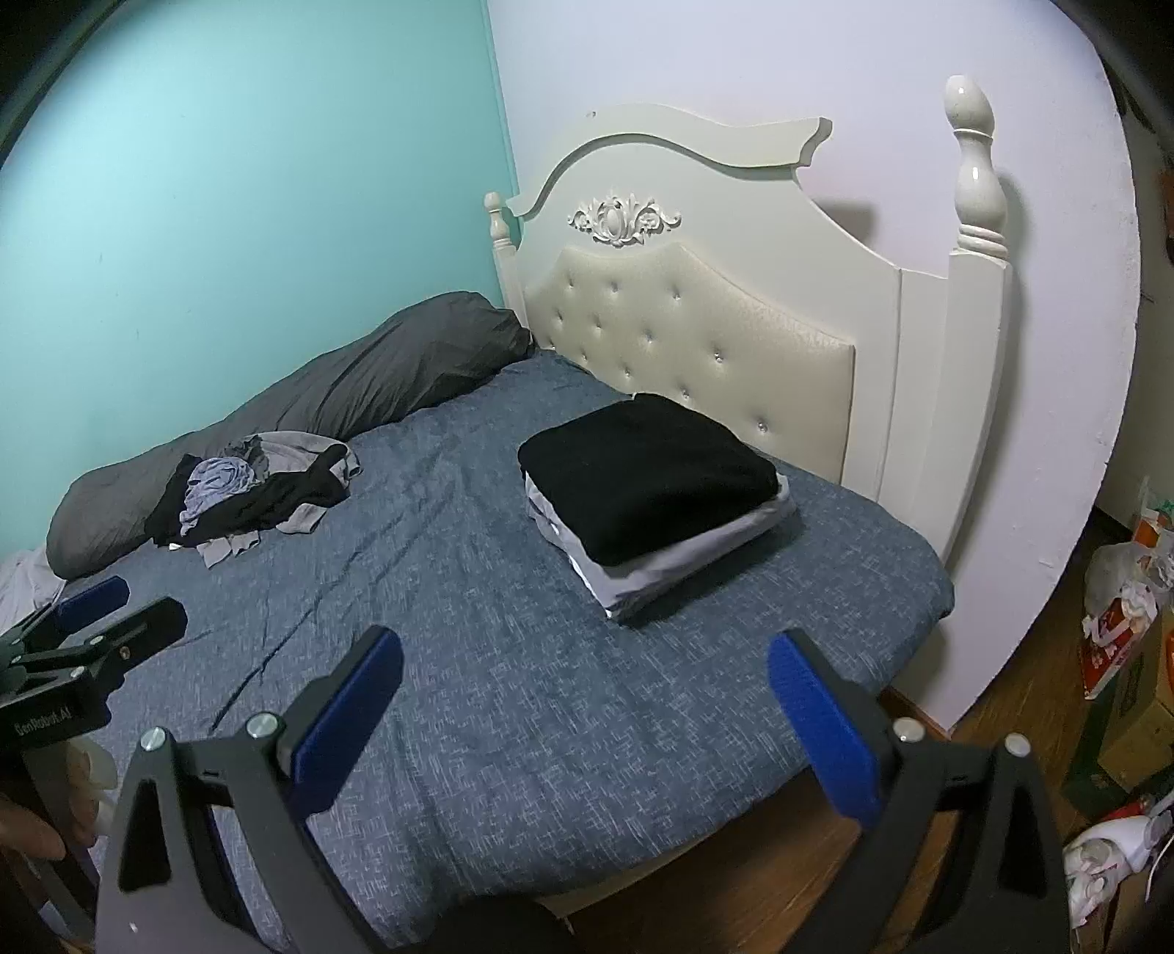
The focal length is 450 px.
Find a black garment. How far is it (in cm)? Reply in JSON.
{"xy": [642, 475], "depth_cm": 46.1}
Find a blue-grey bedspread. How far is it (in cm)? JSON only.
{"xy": [548, 746], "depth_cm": 37.8}
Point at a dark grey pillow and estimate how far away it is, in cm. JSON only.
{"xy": [442, 346], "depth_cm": 113.7}
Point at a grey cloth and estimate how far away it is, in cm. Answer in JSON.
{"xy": [625, 588], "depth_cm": 43.5}
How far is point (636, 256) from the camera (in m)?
0.766
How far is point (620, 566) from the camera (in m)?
0.435
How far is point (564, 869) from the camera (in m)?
0.280
